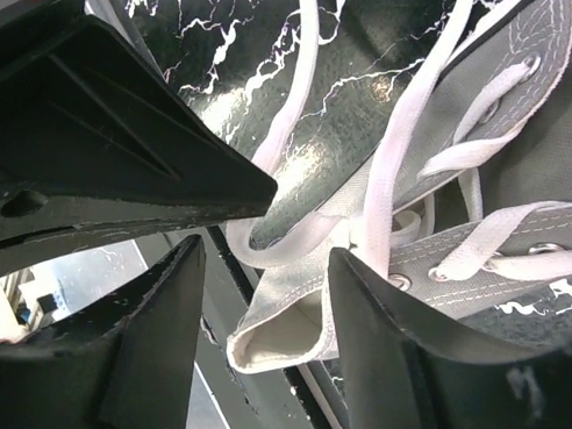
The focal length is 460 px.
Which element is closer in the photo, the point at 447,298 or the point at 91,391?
the point at 91,391

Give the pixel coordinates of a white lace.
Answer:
(388,156)

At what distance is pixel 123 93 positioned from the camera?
0.140 metres

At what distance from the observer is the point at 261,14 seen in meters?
0.248

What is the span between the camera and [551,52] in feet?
0.406

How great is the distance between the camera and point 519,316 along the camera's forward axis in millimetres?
201

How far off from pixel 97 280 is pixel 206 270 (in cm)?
25.8

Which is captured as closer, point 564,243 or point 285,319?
point 564,243

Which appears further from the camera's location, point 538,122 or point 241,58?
point 241,58

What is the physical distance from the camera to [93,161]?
12.2cm

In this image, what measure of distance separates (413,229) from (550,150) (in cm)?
4.8

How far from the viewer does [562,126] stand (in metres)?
0.130

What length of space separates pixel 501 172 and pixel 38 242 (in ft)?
0.452

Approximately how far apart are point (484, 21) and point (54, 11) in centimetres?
13.5

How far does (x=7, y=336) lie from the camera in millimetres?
911

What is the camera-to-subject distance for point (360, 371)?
0.098m

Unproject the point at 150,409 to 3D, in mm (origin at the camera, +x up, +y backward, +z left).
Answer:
(-37, -87, 26)

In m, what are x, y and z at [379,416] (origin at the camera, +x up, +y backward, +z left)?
(-0.036, -0.083, -0.017)
